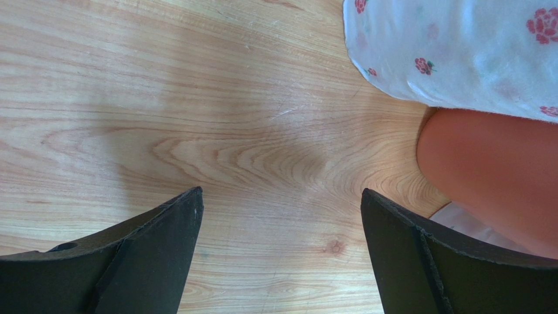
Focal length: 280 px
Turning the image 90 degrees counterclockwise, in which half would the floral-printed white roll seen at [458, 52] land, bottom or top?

Top

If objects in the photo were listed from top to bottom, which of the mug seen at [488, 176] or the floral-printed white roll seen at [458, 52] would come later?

The mug

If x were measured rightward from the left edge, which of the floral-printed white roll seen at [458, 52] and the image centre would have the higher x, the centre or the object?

The object

